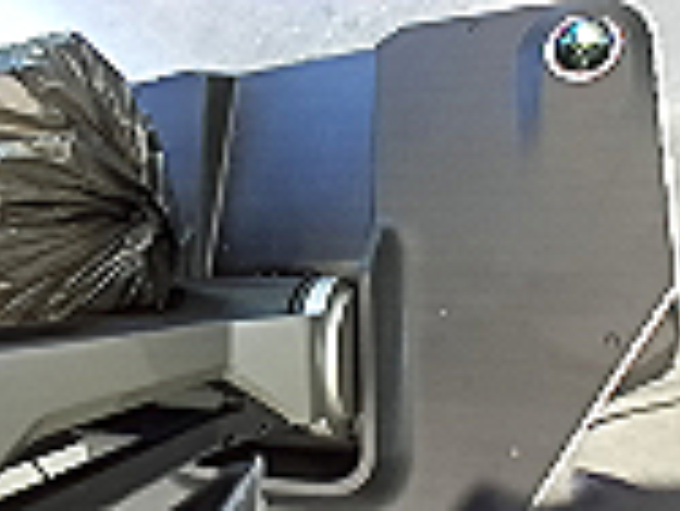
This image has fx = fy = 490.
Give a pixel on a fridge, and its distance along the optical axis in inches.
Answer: I can't spot any fridge.
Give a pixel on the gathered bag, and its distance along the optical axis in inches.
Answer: (24, 187), 10.5 in
